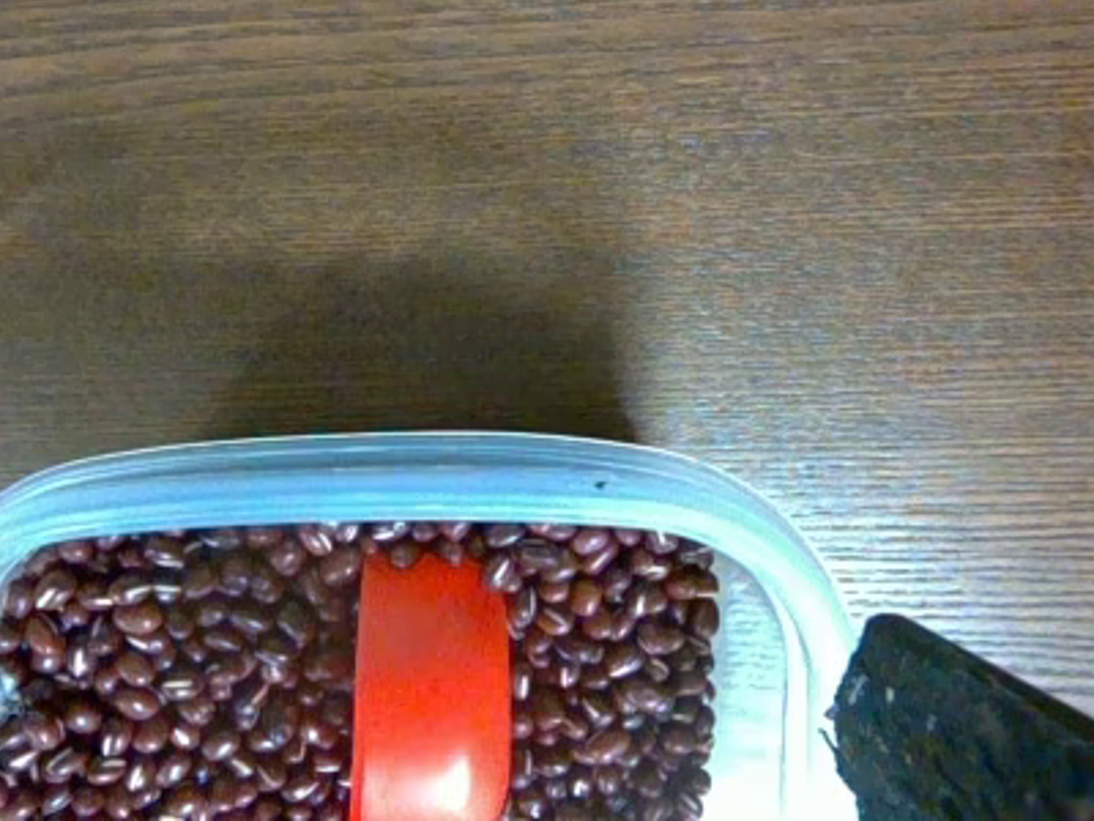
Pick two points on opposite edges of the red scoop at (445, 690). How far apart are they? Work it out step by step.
Actual span ≈ 2.8 cm
Edge pixels: (358, 687), (508, 693)
Apparent span = √((508 − 358)² + (693 − 687)²) = 150 px
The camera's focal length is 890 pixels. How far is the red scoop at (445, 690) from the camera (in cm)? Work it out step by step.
Distance = focal length × actual span ÷ apparent span = 890 × 2.8 ÷ 150 = 16.6 cm
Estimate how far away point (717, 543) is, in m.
0.14
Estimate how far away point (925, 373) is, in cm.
20.4
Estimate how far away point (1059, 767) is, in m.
0.06
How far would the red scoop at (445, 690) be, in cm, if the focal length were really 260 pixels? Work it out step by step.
Distance = focal length × actual span ÷ apparent span = 260 × 2.8 ÷ 150 = 4.9 cm
